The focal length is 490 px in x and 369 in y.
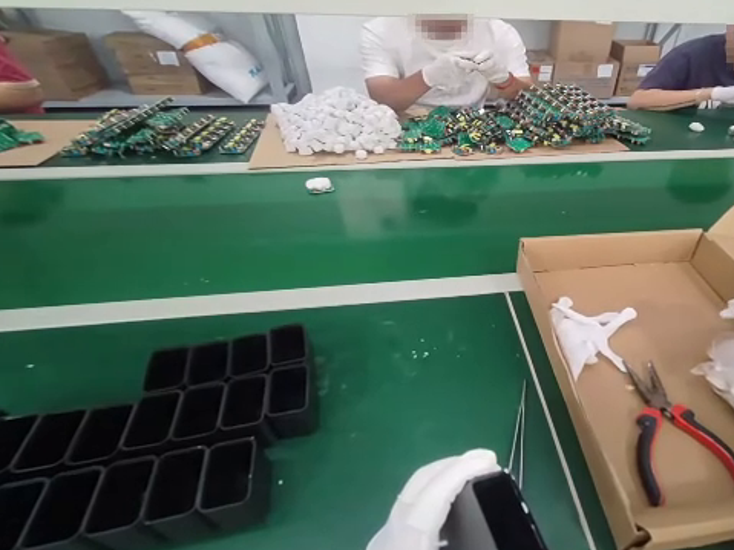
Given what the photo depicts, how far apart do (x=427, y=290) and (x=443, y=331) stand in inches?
4.37

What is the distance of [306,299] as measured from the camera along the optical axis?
668 millimetres

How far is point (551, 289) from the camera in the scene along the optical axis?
1.842 feet

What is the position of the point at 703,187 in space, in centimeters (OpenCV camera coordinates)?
(103.3, -35.1, 128.1)

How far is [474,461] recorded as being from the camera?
0.284 m

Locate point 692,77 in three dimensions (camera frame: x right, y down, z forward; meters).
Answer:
(0.872, -0.712, 1.077)

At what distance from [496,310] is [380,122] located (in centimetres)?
59.9

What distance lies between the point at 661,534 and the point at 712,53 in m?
1.431

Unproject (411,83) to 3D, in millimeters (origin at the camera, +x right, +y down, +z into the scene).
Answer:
(91, -568, 1040)

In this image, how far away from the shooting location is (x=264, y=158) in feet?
3.207

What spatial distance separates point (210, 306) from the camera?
0.669 metres

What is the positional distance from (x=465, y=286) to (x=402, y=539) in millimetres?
413

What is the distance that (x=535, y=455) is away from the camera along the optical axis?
42.6 centimetres

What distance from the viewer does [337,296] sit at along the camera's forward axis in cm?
66.4

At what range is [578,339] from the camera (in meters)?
0.493

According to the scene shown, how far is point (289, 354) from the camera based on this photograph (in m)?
0.500
